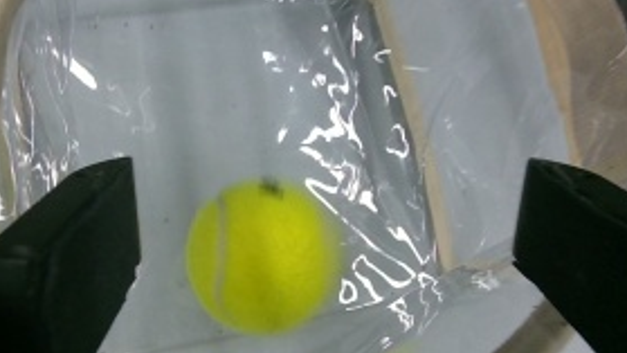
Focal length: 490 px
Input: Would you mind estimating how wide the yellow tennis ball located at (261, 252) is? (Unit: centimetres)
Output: 9
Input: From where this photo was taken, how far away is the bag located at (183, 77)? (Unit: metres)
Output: 0.31
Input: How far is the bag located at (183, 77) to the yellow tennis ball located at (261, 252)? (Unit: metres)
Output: 0.12
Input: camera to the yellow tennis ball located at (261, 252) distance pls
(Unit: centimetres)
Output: 28
